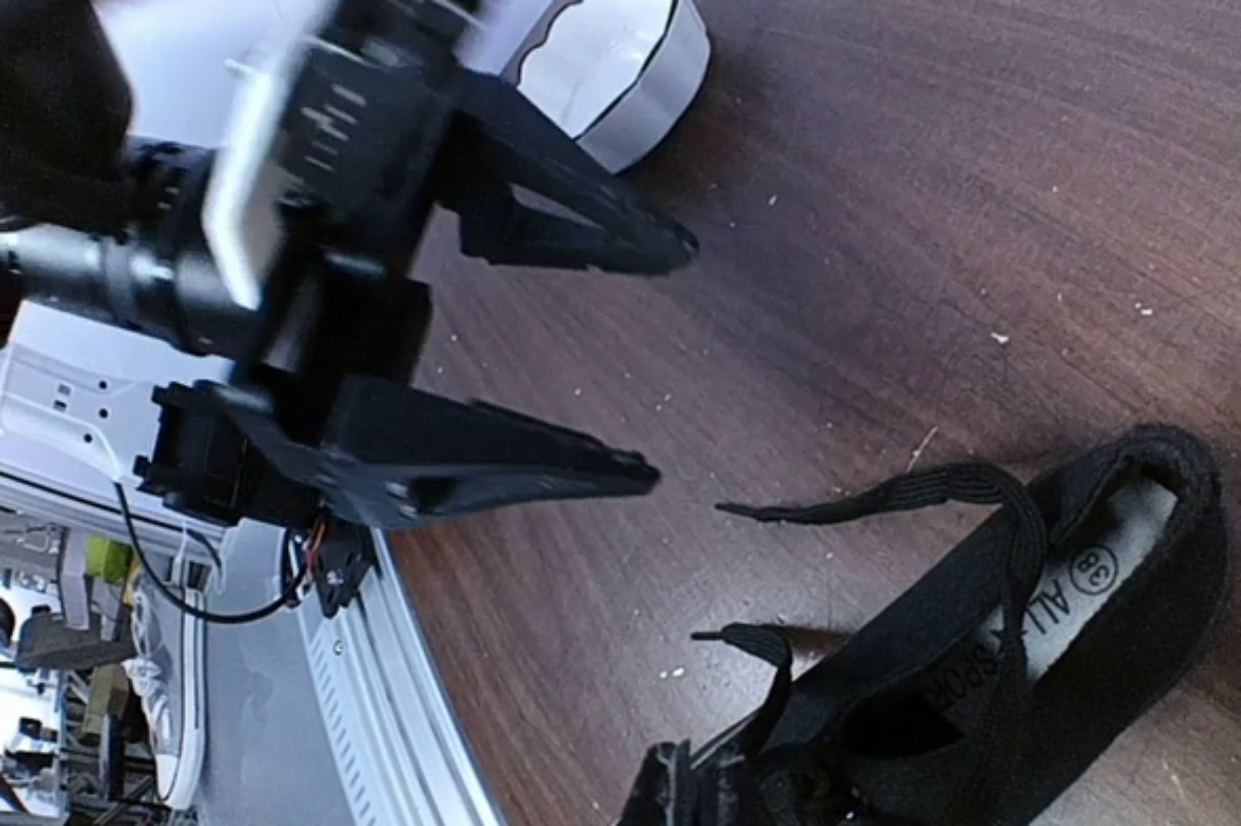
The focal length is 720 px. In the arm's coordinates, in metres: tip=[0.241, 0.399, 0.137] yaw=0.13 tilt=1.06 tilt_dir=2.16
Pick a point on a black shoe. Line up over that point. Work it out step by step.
Black shoe: at (888, 772)
Spot straight below the gripper: (918, 743)
Error right in the picture ≈ -0.002 m
Error up in the picture ≈ -0.006 m
Picture right, in the arm's axes = (cos(yaw), sin(yaw)) = (cos(0.13), sin(0.13)) = (0.992, 0.130)
Picture up, in the arm's axes = (-sin(yaw), cos(yaw)) = (-0.130, 0.992)
Move = error right · picture right + error up · picture up = -0.002 · (0.992, 0.130) + (-0.006) · (-0.130, 0.992) = (-0.001, -0.006) m
New position = tip + move = (0.241, 0.399) + (-0.001, -0.006) = (0.240, 0.393) m
Length of the move = √((-0.001)² + (-0.006)²) = 0.006 m
Already lined up (within 0.02 m)? 0.006 < 0.02, so yes
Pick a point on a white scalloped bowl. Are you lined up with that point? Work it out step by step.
White scalloped bowl: at (582, 76)
Spot straight below the gripper: (918, 743)
Error right in the picture ≈ -0.150 m
Error up in the picture ≈ 0.363 m
Picture right, in the arm's axes = (cos(yaw), sin(yaw)) = (cos(0.13), sin(0.13)) = (0.992, 0.130)
Picture up, in the arm's axes = (-sin(yaw), cos(yaw)) = (-0.130, 0.992)
Move = error right · picture right + error up · picture up = -0.150 · (0.992, 0.130) + 0.363 · (-0.130, 0.992) = (-0.196, 0.341) m
New position = tip + move = (0.241, 0.399) + (-0.196, 0.341) = (0.045, 0.740) m
Length of the move = √((-0.196)² + 0.341²) = 0.393 m
Lined up (within 0.02 m)? 0.393 ≥ 0.02, so no
